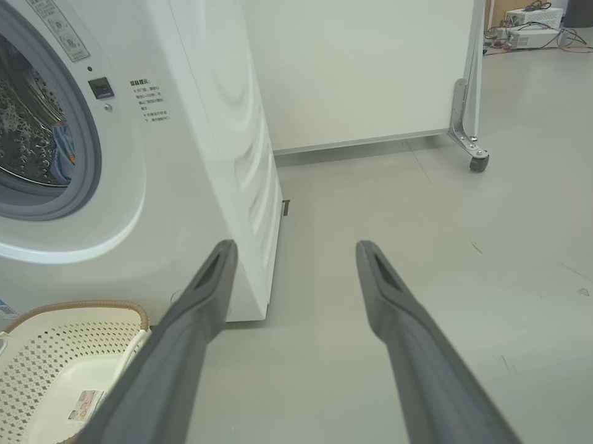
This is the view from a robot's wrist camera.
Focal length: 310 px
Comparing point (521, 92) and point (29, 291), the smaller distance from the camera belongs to point (29, 291).
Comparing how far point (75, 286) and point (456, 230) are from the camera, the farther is point (456, 230).
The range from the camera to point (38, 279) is 51.0 centimeters.
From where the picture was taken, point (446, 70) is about 91.9 centimeters away.
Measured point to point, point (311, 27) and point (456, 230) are 66.3 centimeters apart.
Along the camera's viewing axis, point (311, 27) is 86.3 centimeters out.
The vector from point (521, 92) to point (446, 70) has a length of 75.9 centimeters.
